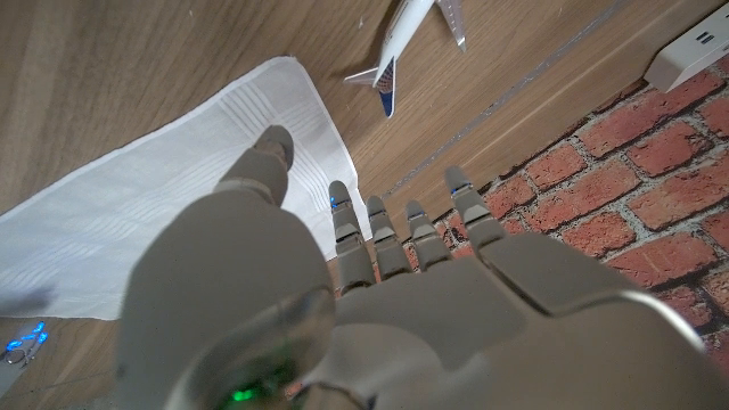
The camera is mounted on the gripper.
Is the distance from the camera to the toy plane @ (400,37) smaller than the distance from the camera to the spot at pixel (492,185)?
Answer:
yes
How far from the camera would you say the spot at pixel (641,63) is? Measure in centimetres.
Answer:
It's roughly 40.5 cm from the lens.
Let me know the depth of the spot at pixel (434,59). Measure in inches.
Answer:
It's about 9.1 in away.
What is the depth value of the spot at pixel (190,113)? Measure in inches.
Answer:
It's 7.1 in away.
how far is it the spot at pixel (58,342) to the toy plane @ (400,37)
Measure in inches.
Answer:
It comes to 22.2 in.
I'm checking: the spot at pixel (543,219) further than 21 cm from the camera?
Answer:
yes
